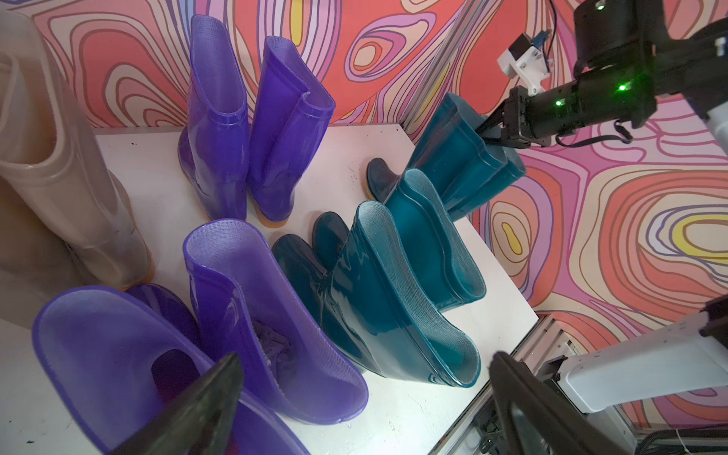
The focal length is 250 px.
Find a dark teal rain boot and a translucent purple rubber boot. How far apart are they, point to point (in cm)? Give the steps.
Dark teal rain boot: at (365, 299), depth: about 24.6 cm
Translucent purple rubber boot: at (294, 103), depth: about 33.3 cm
Gap in the image plane: about 23.5 cm
Depth gap = 33.3 - 24.6 = 8.7 cm
Total distance = sqrt(gap in the image plane^2 + depth gap^2) = sqrt(23.5^2 + 8.7^2) = 25.1 cm
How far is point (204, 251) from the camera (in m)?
0.186
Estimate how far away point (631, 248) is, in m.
0.542
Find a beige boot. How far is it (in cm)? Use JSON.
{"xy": [110, 248], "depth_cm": 26.8}
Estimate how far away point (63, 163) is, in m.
0.171
